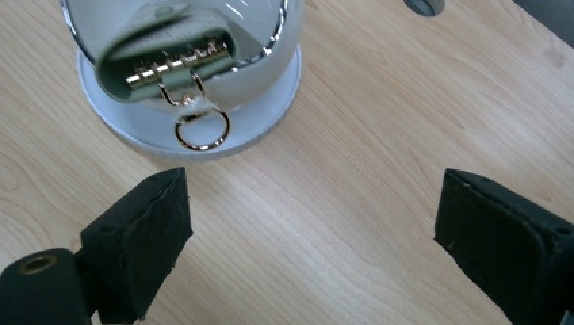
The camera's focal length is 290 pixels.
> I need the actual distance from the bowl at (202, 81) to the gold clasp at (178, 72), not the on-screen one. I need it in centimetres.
1.1 centimetres
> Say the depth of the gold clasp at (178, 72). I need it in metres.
0.131 metres
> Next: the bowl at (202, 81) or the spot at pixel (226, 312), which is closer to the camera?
The bowl at (202, 81)
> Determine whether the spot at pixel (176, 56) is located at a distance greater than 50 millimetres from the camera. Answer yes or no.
Yes
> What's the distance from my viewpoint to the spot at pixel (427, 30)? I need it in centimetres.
29.6 centimetres
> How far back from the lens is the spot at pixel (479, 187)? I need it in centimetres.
7.7 centimetres
